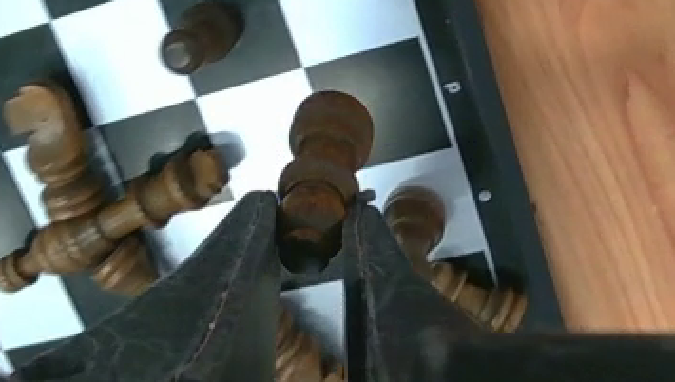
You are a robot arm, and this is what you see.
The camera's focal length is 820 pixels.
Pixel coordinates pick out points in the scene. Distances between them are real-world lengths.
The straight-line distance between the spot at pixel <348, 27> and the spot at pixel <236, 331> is 13 cm.
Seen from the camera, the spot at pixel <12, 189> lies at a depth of 24 cm.
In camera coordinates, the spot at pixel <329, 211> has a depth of 14 cm.
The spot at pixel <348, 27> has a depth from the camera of 21 cm.
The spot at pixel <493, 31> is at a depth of 22 cm.
